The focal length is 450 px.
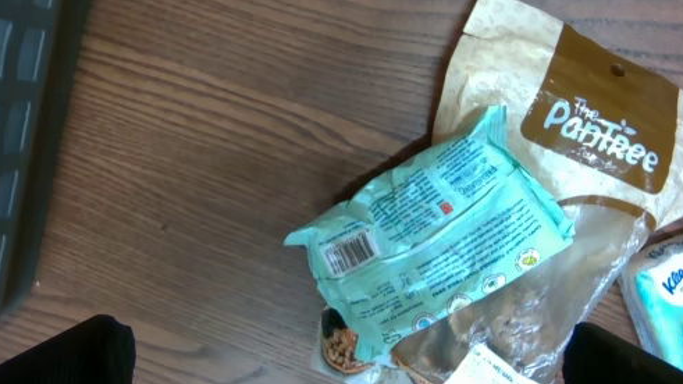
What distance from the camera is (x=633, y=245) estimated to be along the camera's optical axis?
0.207 meters

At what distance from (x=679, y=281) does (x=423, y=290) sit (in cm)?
12.8

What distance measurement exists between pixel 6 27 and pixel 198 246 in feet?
0.484

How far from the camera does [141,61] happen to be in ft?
0.868

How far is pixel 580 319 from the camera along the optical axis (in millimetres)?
213

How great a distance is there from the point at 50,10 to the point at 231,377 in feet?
0.763

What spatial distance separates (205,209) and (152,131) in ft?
0.185

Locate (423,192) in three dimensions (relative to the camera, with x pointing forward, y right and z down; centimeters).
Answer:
(21.8, 4.0, 0.0)

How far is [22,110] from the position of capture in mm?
224

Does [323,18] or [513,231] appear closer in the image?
[513,231]

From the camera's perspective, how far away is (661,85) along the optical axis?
221 millimetres

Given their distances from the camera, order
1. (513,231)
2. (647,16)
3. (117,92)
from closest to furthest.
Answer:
(513,231), (647,16), (117,92)

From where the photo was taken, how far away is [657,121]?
8.26 inches

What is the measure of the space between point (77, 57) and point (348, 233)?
0.195m

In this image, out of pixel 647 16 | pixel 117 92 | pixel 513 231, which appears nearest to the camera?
pixel 513 231

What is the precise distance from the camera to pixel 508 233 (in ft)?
0.675

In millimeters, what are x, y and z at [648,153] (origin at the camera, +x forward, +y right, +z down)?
(204, 140, -18)

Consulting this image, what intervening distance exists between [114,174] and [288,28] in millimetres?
139

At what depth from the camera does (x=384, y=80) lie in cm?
25.0

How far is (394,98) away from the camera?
251mm

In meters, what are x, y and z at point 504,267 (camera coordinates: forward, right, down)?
(0.209, 0.075, 0.035)

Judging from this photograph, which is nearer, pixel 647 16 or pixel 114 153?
pixel 647 16

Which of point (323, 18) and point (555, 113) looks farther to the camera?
point (323, 18)
